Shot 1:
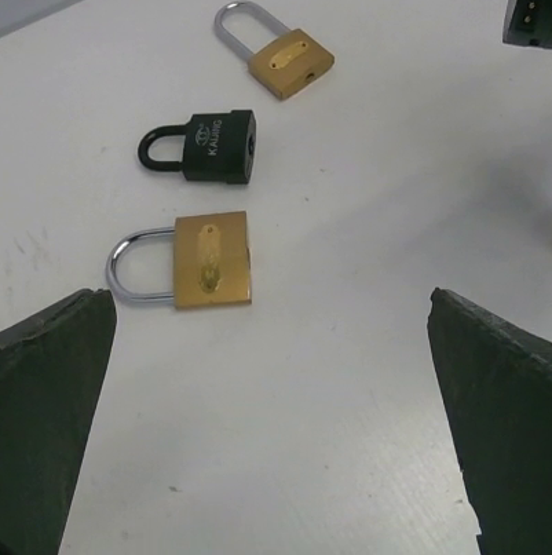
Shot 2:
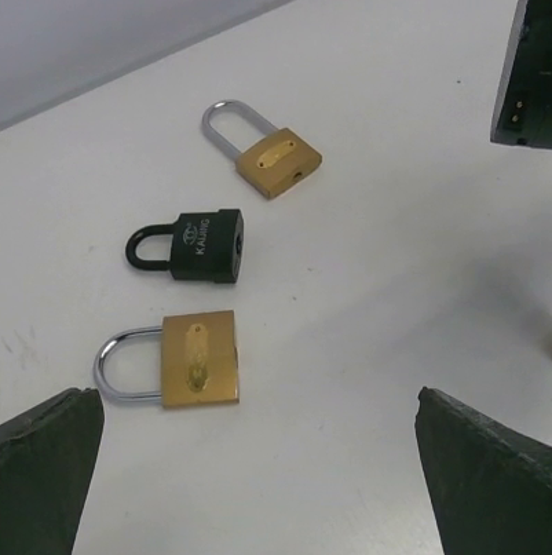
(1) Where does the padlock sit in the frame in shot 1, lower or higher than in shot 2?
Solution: higher
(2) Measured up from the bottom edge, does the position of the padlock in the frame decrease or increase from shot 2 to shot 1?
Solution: increase
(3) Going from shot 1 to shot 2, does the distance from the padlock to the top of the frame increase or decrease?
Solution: increase
